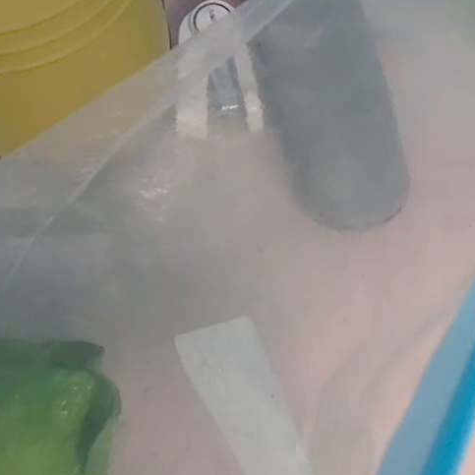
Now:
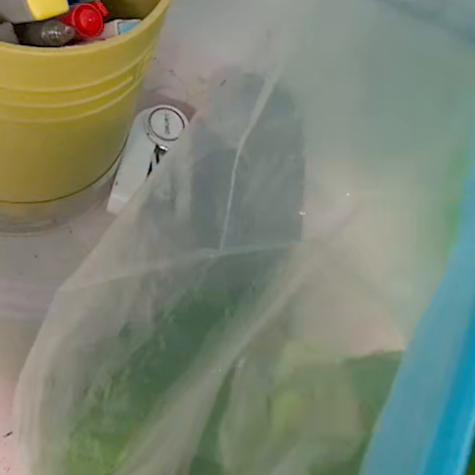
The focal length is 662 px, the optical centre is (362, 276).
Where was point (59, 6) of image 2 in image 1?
out of view
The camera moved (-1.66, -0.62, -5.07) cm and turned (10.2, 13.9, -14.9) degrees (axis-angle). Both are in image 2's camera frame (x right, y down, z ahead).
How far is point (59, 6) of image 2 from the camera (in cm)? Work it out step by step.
Same point in image 1: out of view, so can't triangulate
Depth ≈ 24.9 cm
